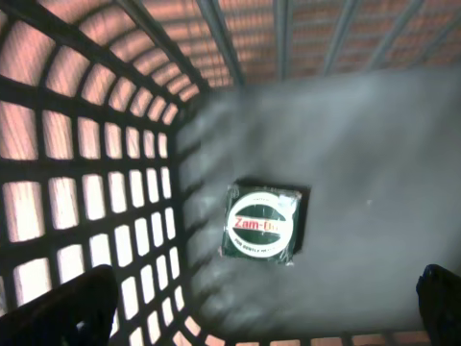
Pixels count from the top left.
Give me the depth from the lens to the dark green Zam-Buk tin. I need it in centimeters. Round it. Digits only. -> 27
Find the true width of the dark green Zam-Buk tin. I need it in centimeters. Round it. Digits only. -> 6
